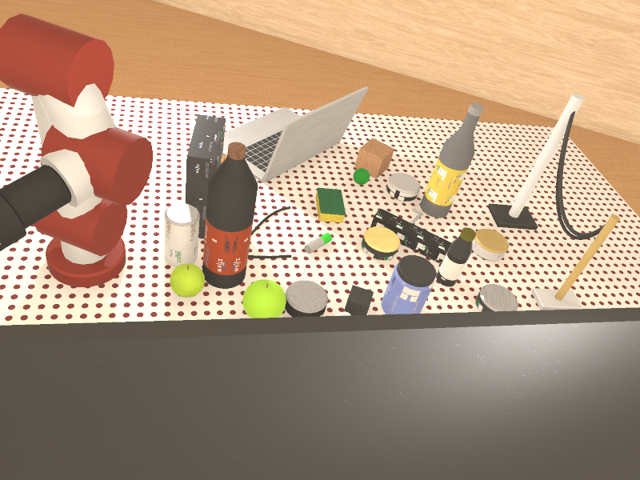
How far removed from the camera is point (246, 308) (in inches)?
41.40

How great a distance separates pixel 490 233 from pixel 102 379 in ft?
3.43

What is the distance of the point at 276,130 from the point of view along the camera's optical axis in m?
1.57

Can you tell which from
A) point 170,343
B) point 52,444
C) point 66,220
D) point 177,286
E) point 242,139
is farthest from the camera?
point 242,139

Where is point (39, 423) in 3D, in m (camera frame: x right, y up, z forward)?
(-0.288, -0.189, 0.578)

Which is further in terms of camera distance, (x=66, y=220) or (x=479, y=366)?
(x=66, y=220)

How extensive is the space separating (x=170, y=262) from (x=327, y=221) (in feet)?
1.27

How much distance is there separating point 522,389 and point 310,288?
49.7 cm

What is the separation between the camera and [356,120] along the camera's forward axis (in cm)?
171.6

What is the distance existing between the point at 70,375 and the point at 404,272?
679 millimetres

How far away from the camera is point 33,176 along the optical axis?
782 millimetres

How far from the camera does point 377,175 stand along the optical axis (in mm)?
1499

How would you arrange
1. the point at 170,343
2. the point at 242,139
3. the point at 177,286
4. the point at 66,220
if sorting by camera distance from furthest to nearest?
the point at 242,139 > the point at 177,286 > the point at 66,220 > the point at 170,343

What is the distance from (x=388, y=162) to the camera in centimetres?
152.6

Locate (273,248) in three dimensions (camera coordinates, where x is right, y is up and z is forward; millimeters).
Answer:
(-103, -19, 1239)

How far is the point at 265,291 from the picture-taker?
104.2cm

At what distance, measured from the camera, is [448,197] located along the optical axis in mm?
1388

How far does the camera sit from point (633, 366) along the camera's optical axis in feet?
2.42

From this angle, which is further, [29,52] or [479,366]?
[29,52]

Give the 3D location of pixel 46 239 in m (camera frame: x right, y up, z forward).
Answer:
(-0.552, 0.001, 1.134)

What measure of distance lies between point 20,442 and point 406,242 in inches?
36.03

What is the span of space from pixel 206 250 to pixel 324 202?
1.200ft

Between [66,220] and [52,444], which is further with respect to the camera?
[66,220]
